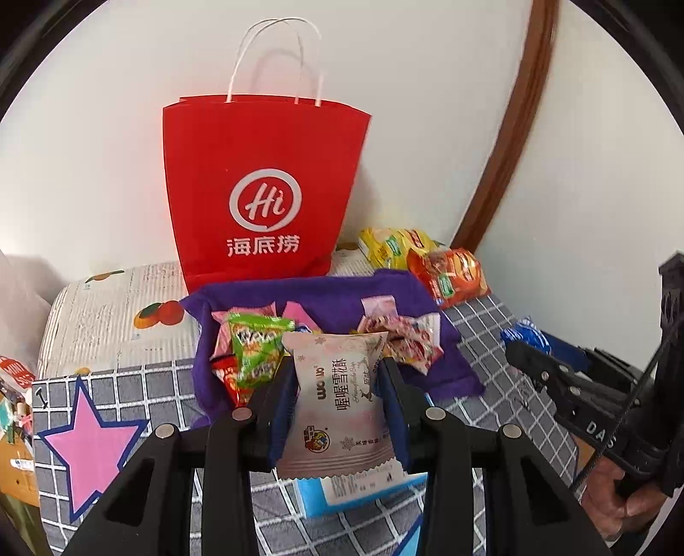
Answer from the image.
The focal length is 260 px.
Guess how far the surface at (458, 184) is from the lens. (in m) 0.570 m
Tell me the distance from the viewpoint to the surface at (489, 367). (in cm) 37.5 cm
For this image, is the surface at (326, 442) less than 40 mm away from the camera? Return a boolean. False
